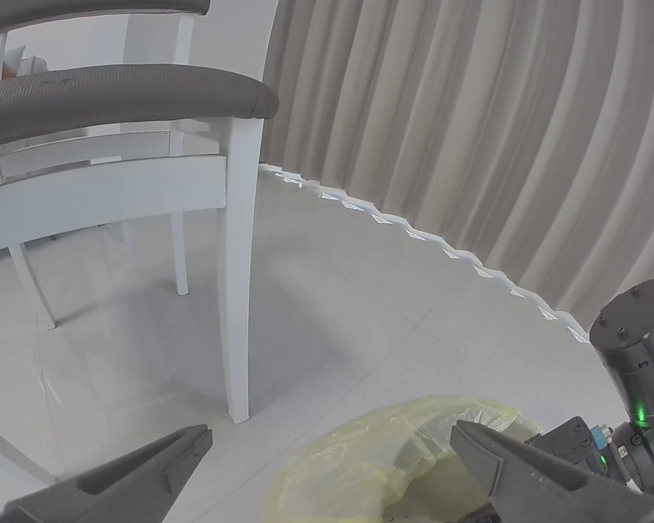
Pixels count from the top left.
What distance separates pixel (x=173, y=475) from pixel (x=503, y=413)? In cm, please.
Roughly 28.7 centimetres in a straight line.
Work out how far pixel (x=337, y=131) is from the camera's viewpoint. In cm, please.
About 153.6 centimetres.
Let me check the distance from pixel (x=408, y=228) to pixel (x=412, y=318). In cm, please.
80.6 centimetres or so.
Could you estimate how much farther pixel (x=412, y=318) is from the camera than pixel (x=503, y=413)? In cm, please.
Approximately 51.7 centimetres.
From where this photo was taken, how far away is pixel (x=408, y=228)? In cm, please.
Roughly 142.5 centimetres from the viewpoint.
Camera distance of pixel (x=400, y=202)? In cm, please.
Pixel (x=400, y=202) sits about 144.6 centimetres away.
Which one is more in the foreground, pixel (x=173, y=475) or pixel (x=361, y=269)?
Pixel (x=173, y=475), it seems.
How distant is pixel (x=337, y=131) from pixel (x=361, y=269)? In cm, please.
I get 103.2 centimetres.
